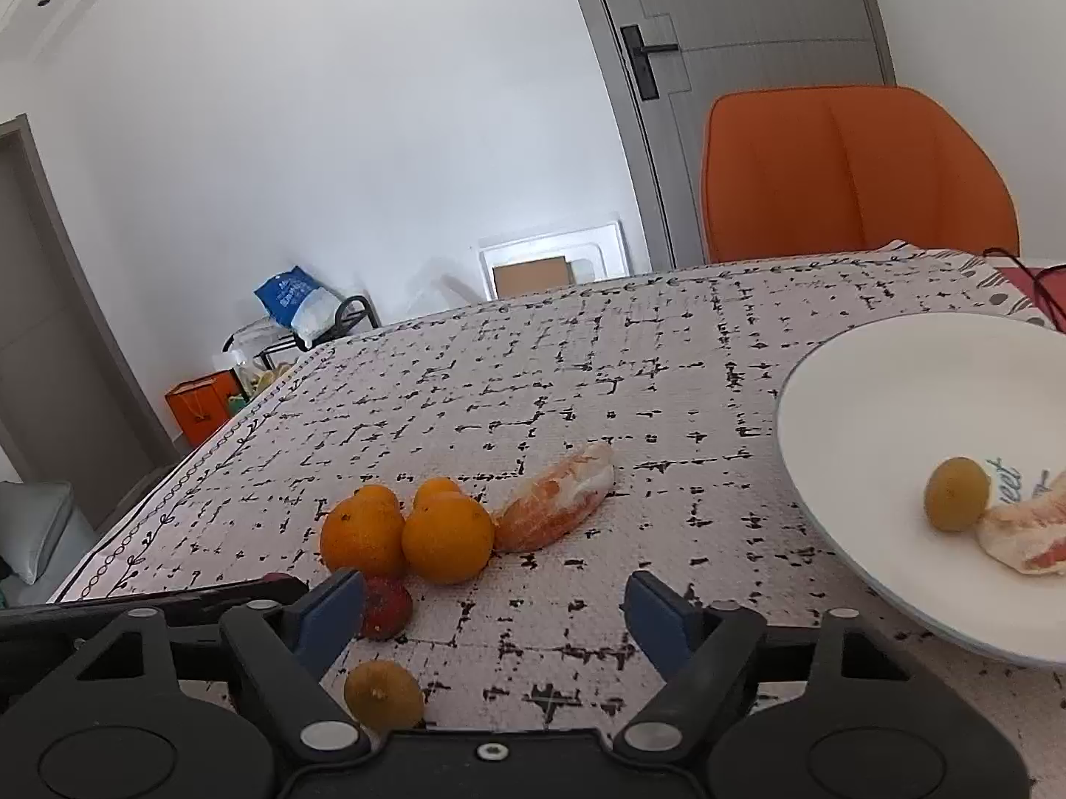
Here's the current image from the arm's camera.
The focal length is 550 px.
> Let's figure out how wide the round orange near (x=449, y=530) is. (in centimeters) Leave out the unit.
3.6
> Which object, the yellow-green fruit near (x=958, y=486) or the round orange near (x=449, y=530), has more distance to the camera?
round orange
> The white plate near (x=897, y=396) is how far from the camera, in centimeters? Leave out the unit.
19.9
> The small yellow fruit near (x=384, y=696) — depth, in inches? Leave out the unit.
6.3
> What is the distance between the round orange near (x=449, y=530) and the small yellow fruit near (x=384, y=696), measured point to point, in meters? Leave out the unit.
0.071
